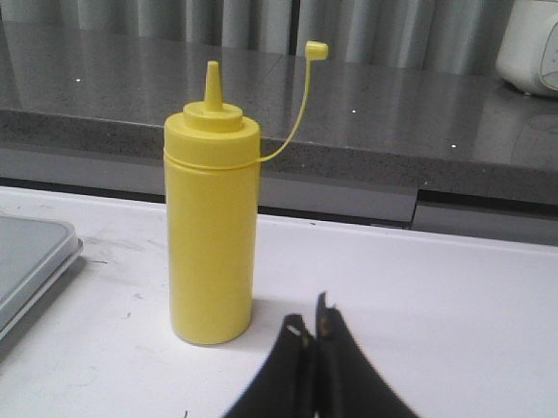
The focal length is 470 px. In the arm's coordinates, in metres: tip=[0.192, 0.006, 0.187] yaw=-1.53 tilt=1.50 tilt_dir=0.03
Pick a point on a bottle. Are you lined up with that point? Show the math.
Bottle: at (210, 232)
Going straight down, the gripper lands: below the picture
Error right in the picture ≈ -0.062 m
Error up in the picture ≈ 0.187 m
Picture right, in the arm's axes = (cos(yaw), sin(yaw)) = (cos(-1.53), sin(-1.53)) = (0.041, -0.999)
Picture up, in the arm's axes = (-sin(yaw), cos(yaw)) = (0.999, 0.041)
Move = error right × picture right + error up × picture up = -0.062 × (0.041, -0.999) + 0.187 × (0.999, 0.041) = (0.184, 0.070) m
Target = tip + move = (0.192, 0.006) + (0.184, 0.070) = (0.376, 0.076) m
Length of the move = √(0.184² + 0.070²) = 0.197 m
Lined up (within 0.02 m)? 0.197 ≥ 0.02, so no
